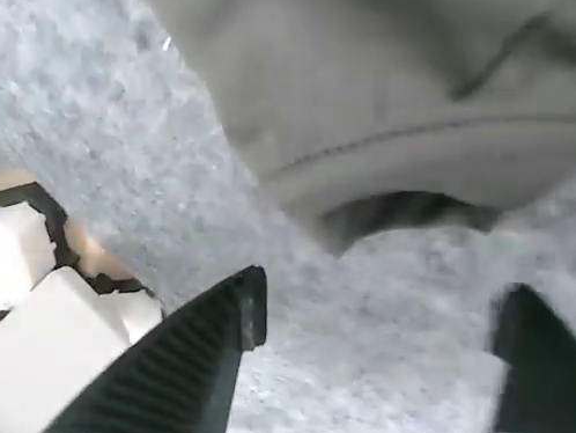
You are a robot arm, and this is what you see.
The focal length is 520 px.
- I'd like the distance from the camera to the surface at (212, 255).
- Around 7.1 inches.
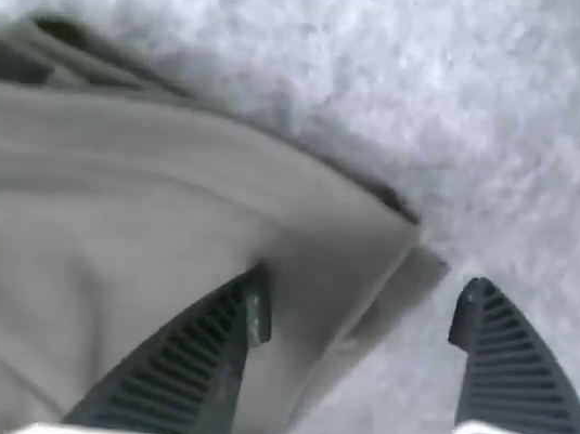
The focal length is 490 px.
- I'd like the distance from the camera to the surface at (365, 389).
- Around 6.1 inches.
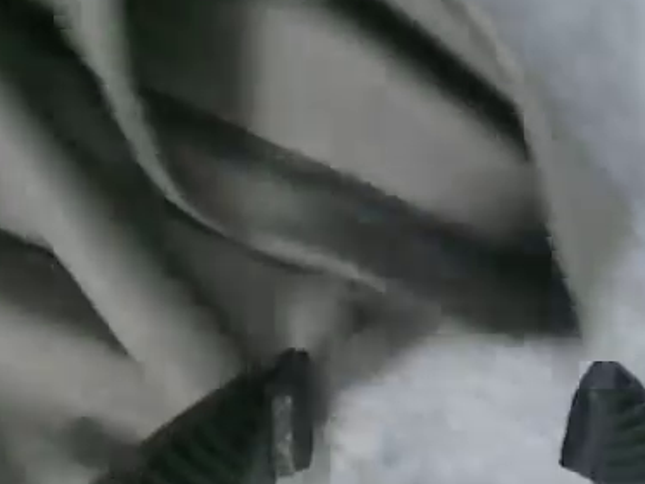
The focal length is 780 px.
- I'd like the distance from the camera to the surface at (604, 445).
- Around 4.1 inches.
